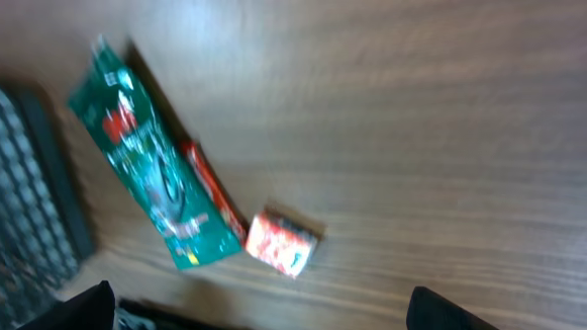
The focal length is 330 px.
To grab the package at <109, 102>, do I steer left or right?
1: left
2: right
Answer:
1
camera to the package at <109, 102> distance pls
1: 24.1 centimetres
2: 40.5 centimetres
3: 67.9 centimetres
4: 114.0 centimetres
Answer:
2
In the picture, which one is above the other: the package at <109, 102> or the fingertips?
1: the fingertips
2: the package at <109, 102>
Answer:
2
